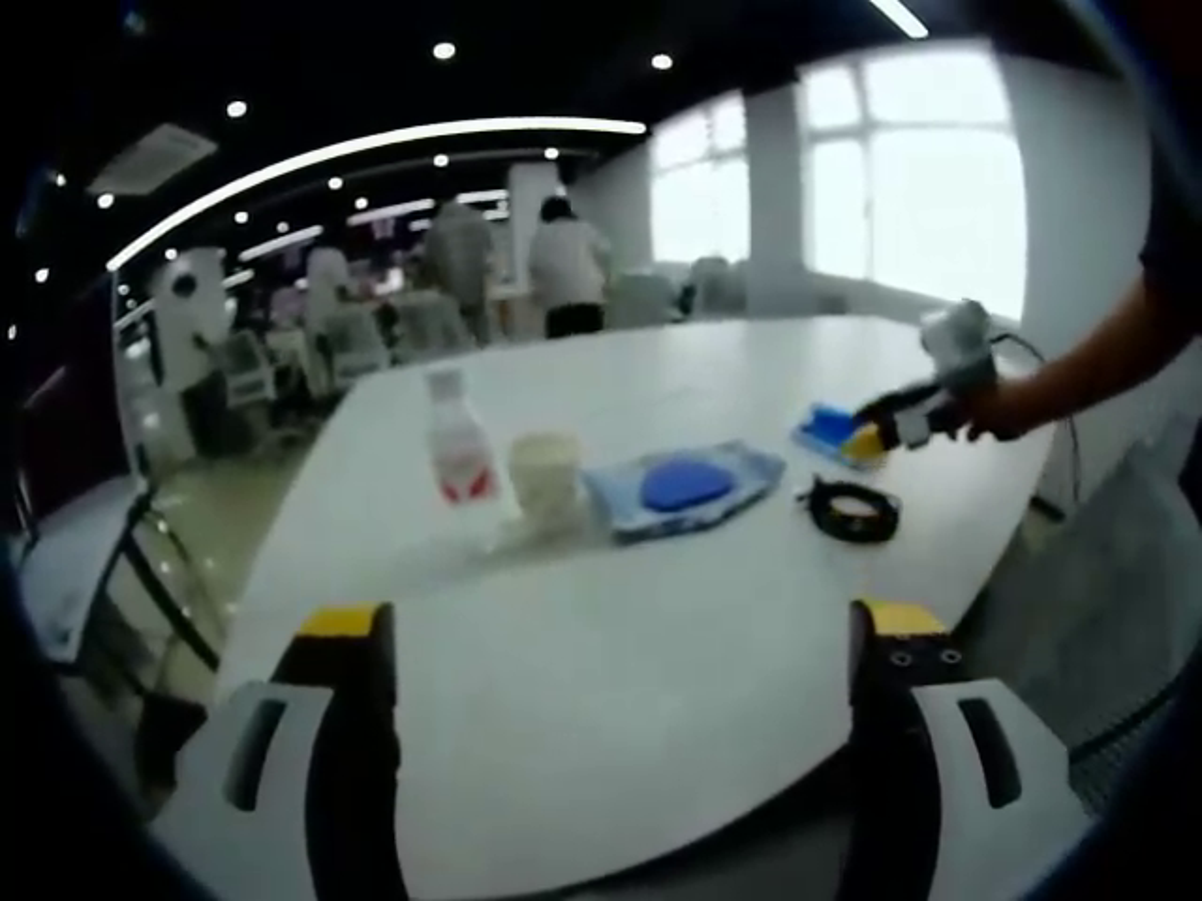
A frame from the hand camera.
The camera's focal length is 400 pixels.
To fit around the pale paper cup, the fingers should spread 5.9cm.
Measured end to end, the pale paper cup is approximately 9.7cm.
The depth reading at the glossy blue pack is 52.1cm.
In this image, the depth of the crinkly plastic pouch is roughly 41.3cm.
